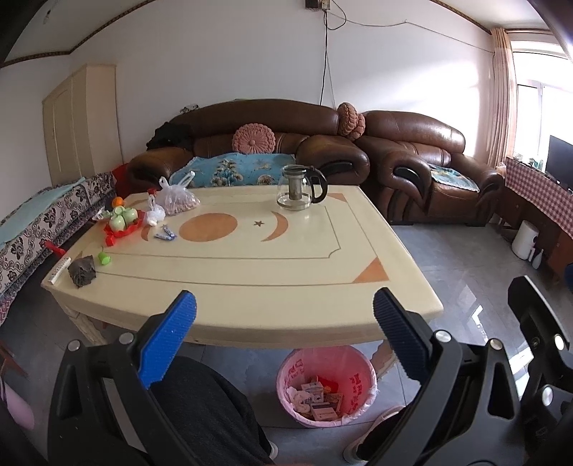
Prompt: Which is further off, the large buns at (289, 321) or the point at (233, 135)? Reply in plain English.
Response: I can't spot any large buns.

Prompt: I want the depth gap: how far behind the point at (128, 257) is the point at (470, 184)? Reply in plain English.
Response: About 32.5 inches.

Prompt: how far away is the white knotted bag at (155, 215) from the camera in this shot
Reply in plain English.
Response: Close to 28.4 inches.

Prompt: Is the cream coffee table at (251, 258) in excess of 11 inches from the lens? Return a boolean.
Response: True

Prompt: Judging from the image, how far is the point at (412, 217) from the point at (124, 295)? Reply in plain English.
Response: I get 73.0 inches.

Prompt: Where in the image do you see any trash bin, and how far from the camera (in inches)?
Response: (327, 387), 23.1 inches

